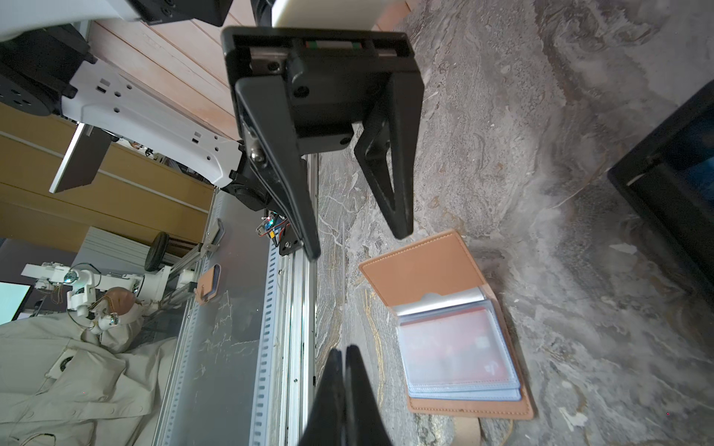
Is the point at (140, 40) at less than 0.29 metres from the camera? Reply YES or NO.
NO
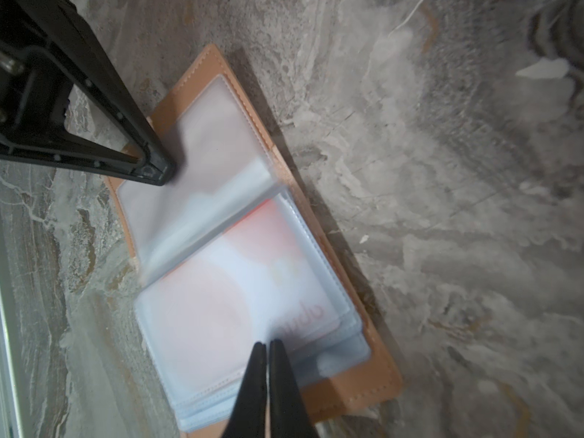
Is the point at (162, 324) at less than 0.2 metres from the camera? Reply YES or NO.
YES
